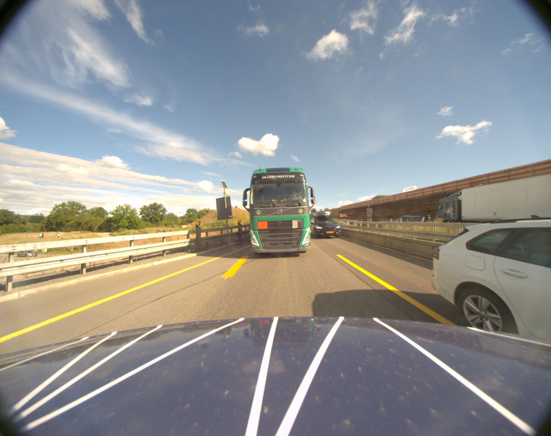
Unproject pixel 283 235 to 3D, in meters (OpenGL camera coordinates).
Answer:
(0.26, -0.57, -7.33)

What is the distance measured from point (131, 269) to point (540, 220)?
23.9 m

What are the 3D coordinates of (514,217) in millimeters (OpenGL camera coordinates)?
(17847, 222, -14540)

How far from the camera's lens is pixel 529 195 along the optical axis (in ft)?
44.6

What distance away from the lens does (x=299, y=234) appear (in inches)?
312

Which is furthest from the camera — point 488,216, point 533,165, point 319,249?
point 533,165

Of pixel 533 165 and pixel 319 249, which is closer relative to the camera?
pixel 319 249

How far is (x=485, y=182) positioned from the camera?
21.5m

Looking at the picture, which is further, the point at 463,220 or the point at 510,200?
the point at 463,220

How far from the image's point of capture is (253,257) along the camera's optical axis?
8.61 m

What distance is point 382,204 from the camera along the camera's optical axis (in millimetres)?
43296

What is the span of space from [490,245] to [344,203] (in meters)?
64.3

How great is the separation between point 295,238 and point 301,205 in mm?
1368

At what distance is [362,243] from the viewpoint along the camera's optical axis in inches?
473

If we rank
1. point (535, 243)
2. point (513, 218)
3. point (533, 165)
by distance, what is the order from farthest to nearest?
1. point (533, 165)
2. point (513, 218)
3. point (535, 243)

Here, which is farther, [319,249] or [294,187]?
[319,249]

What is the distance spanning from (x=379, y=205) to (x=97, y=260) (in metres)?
48.0

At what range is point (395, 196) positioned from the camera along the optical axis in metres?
37.2

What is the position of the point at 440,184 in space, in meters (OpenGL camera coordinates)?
(23.28, 5.10, -27.48)

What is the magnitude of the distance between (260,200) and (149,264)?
5.26m

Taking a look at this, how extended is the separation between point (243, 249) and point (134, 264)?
5.10m

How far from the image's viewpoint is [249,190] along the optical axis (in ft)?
24.9

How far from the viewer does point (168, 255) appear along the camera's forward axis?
9.48m
